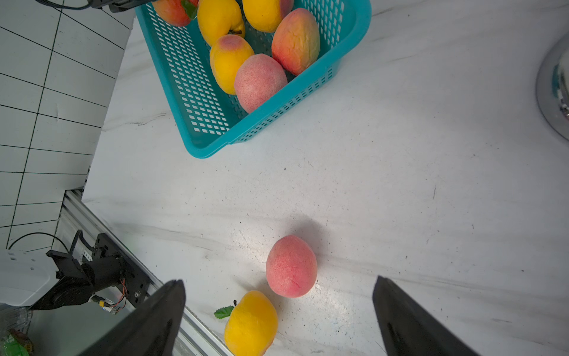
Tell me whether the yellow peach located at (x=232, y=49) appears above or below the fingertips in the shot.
above
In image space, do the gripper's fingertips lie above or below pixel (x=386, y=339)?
above
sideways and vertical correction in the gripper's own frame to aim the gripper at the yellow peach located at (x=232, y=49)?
left 6.9 centimetres, then up 11.4 centimetres
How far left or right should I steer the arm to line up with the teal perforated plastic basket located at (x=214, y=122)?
left 11.0 centimetres
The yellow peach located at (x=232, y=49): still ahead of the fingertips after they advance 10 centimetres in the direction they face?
yes
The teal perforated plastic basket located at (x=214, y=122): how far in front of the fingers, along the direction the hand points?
28.1 centimetres
